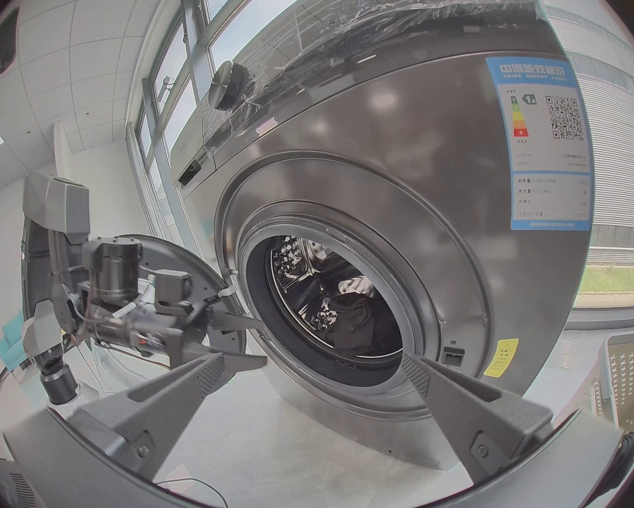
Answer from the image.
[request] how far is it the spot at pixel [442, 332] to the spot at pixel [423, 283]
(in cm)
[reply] around 5.8 cm
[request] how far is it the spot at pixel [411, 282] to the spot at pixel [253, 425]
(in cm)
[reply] around 71.7 cm
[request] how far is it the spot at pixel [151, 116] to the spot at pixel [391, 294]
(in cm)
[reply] around 319.8 cm
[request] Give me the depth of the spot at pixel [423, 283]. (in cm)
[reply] around 15.5 cm
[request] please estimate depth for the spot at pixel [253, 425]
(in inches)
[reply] around 19.7 in
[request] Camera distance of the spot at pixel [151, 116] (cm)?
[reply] around 165.1 cm
